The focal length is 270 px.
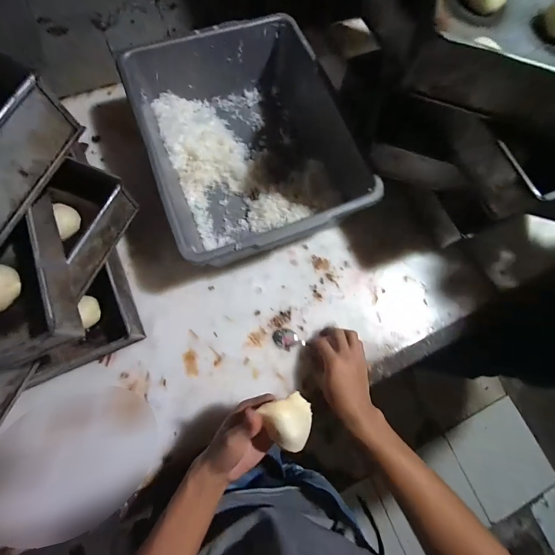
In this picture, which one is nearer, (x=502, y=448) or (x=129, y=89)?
(x=129, y=89)

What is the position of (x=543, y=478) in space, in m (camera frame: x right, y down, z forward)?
(1.190, 0.898, 1.222)

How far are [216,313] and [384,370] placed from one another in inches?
12.01

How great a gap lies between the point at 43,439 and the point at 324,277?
53.3 centimetres

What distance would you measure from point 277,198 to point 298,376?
0.309m

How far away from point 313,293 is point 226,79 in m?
0.444

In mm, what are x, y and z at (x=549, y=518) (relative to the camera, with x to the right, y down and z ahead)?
(1191, 1052, 1198)

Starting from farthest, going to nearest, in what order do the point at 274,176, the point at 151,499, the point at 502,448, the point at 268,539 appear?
the point at 502,448, the point at 274,176, the point at 151,499, the point at 268,539

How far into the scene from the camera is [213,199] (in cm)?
51.4

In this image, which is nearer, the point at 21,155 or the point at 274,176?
the point at 21,155

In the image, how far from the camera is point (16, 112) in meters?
0.237

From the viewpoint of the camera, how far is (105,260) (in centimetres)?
40.5

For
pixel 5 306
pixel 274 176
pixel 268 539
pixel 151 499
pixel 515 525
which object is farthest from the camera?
pixel 515 525

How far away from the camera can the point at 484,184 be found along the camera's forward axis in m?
0.355

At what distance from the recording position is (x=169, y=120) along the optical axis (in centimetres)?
49.6

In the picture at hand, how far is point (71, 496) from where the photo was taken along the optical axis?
0.468 m

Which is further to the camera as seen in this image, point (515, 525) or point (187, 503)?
point (515, 525)

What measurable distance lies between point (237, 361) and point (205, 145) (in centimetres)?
38.8

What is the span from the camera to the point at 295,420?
316 mm

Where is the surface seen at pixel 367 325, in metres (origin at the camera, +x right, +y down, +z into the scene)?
(0.160, 0.085, 0.484)

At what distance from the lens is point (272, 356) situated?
0.458 meters

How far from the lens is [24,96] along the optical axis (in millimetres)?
238

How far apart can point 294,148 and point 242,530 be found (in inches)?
24.89
